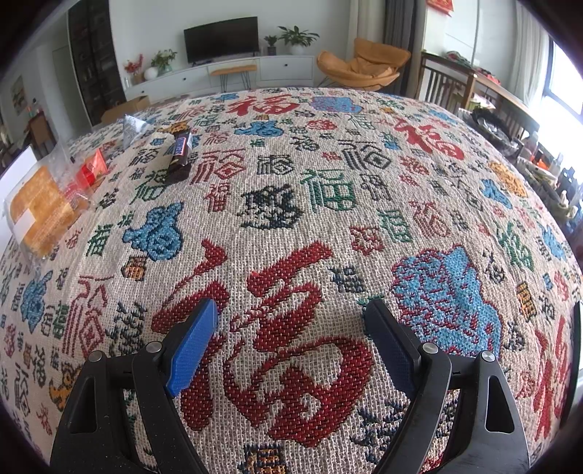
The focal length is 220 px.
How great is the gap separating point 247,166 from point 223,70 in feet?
8.31

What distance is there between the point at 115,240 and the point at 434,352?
22.5 cm

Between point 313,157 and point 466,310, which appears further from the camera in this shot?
point 313,157

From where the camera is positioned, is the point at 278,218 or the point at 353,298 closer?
the point at 353,298

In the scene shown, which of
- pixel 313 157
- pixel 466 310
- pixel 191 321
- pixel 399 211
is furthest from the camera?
pixel 313 157

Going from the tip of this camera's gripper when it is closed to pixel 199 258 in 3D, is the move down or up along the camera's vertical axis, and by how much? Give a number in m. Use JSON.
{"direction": "up", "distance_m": 0.025}

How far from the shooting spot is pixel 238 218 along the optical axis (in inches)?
6.51

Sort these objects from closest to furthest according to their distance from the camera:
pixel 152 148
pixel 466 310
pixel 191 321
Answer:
pixel 191 321 → pixel 466 310 → pixel 152 148

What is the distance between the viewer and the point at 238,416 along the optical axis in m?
0.08

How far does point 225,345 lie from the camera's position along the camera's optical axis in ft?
0.35

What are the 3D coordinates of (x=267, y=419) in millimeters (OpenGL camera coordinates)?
(-10, -86, -84)

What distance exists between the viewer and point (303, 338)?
111 millimetres

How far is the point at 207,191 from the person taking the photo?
0.595ft

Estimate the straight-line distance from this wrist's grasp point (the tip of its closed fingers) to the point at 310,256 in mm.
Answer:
33

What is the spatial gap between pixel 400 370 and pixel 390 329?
0.02 meters

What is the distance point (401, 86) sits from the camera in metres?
1.72

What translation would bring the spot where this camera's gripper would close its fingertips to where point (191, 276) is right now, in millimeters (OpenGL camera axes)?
(-63, 14, -4)

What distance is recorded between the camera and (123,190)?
0.20 m

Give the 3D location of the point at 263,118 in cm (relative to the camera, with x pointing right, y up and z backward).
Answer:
(-3.6, 17.6, -28.7)

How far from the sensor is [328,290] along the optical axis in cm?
12.8

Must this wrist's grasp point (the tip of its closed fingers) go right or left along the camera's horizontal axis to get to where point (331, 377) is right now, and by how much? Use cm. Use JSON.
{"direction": "right", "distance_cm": 2.1}

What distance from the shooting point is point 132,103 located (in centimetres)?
177.7

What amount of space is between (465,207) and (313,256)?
17.2 cm

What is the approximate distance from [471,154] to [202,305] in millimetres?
405

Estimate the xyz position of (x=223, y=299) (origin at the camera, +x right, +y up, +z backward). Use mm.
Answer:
(-38, -34, -125)

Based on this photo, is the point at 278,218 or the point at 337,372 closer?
the point at 337,372
